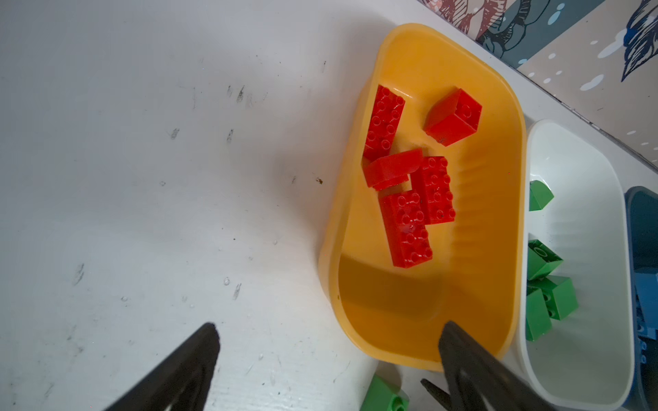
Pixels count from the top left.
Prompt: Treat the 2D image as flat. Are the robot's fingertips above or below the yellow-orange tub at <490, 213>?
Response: below

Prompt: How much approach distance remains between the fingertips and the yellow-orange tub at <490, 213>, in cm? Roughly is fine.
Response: 13 centimeters

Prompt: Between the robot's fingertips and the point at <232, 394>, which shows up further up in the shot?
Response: the robot's fingertips

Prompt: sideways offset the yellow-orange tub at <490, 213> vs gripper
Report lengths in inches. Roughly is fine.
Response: 6 inches to the right

